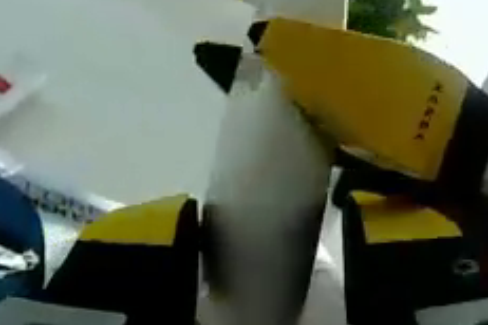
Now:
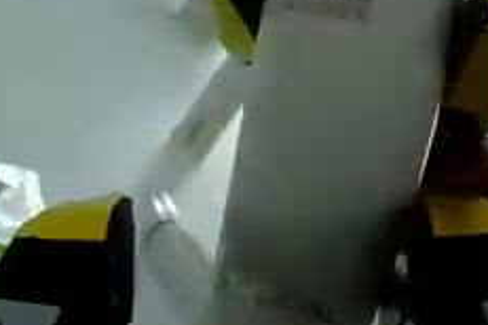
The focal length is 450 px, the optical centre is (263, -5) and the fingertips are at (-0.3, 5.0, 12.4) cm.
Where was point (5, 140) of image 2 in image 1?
[145, 184]
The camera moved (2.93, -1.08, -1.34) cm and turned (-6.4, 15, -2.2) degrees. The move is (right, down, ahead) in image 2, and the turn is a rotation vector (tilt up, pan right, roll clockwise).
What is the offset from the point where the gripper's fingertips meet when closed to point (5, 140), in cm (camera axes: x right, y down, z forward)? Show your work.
Same point in image 1: (145, 184)
Lens distortion: too large to triangulate
Depth by eye: about 25.4 cm
Right of the camera: about -17.3 cm
Down from the camera: about 9.7 cm
From the fingertips = (right, down, depth) - fingertips = (-17.3, 9.7, 25.4) - (-0.3, 5.0, 12.4) = (-17.0, 4.7, 13.0) cm
Is that point where the fingertips would close? no
